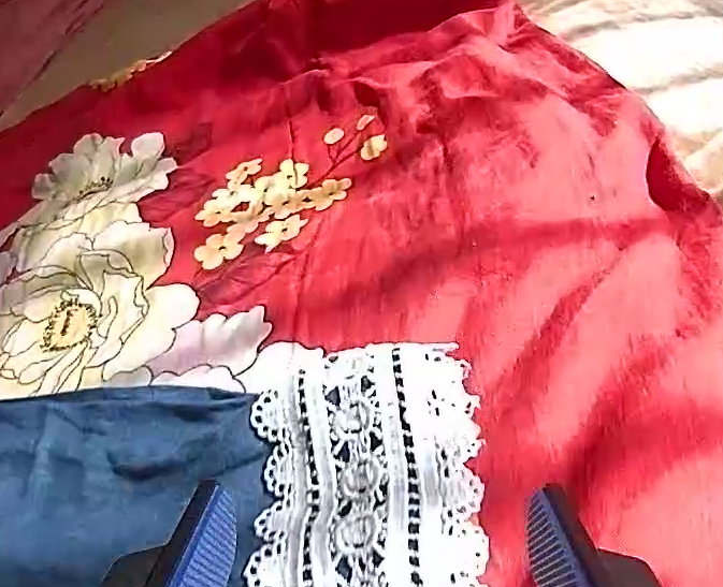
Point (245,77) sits 0.507 meters from the camera.
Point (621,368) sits 0.208 meters from the camera.
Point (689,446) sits 0.175 meters from the camera.
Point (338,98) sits 0.416 meters from the camera.
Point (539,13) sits 0.460 meters from the camera.
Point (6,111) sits 0.891 meters from the camera.
